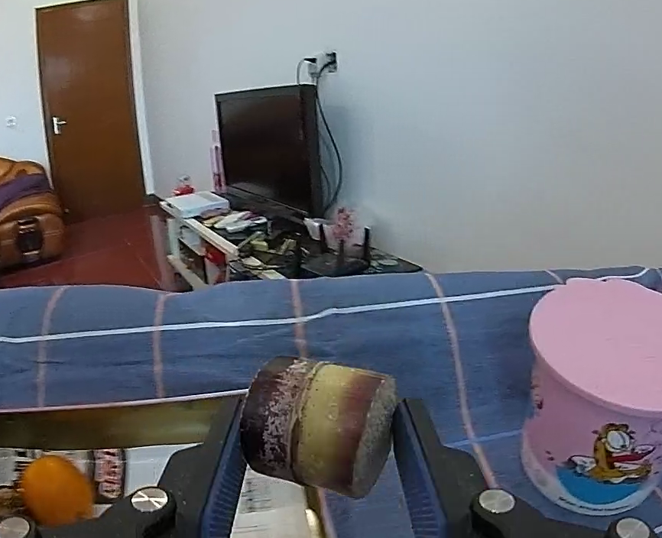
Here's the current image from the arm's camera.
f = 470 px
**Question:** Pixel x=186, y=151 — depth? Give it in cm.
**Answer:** 307.0

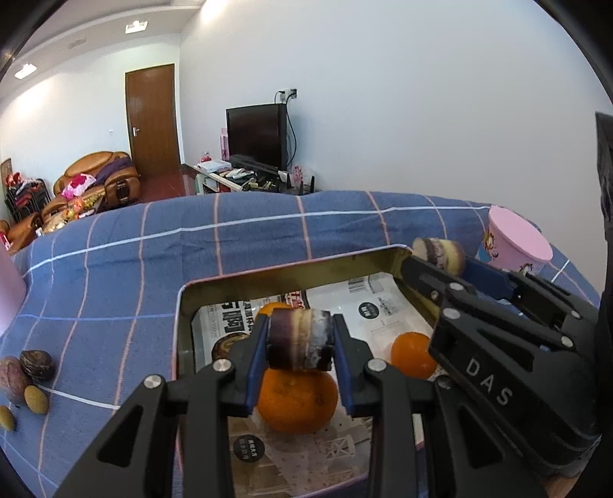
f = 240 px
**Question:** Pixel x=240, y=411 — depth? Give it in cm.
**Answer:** 6.3

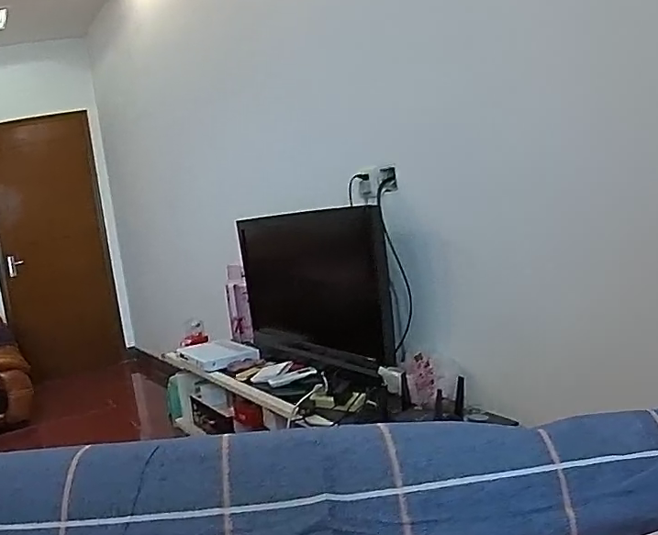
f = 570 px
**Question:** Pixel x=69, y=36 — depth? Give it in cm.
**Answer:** 402.1

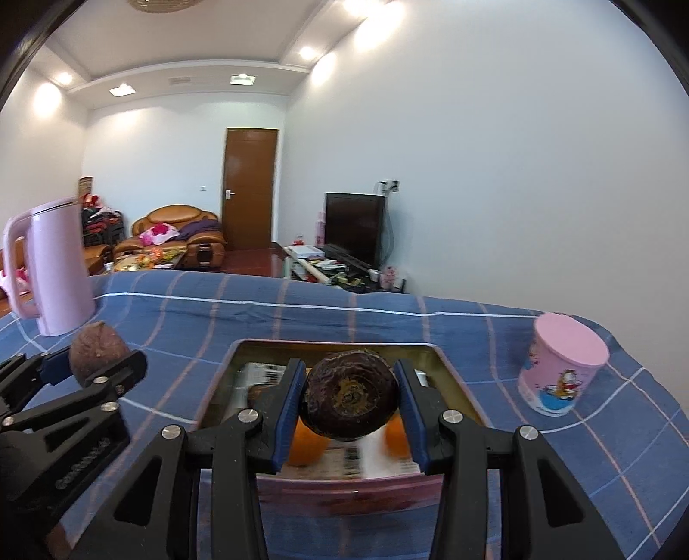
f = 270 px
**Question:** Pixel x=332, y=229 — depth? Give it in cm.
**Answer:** 202.0

